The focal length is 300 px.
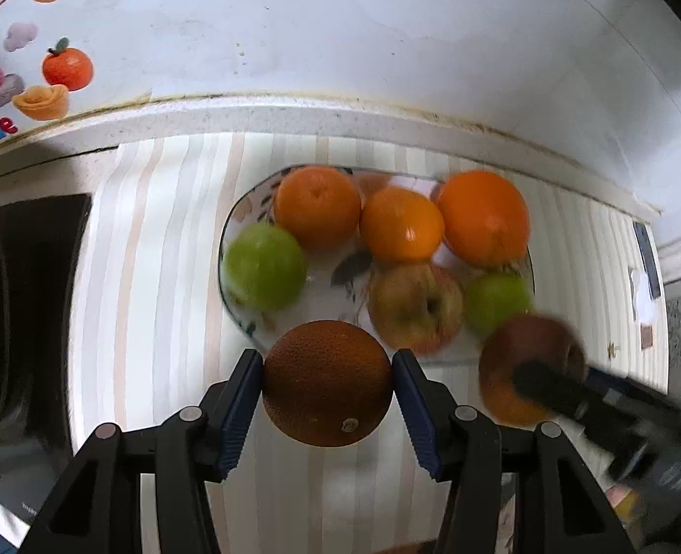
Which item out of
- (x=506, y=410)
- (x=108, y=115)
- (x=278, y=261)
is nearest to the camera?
(x=506, y=410)

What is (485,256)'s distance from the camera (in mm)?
213

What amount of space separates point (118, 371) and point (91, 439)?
0.617ft

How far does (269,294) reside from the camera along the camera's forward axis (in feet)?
0.598

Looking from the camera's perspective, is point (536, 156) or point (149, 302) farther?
point (536, 156)

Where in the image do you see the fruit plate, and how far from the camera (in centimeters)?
[244, 321], 19.8 centimeters

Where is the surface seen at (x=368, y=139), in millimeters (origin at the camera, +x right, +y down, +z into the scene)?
(30, -139, 283)

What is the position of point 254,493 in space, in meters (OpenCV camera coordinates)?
(-0.067, 0.175, 0.191)

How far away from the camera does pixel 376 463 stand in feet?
0.706

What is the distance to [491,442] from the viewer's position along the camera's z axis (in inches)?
2.38

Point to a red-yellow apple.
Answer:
(415,306)

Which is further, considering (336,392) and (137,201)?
(137,201)

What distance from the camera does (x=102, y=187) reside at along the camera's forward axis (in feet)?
0.734

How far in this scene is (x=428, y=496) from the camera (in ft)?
0.700

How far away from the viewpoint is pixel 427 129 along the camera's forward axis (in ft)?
0.876

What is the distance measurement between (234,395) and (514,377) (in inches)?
4.34

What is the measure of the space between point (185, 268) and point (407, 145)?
247mm

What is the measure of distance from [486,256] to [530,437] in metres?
0.170

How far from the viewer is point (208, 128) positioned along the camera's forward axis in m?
0.248
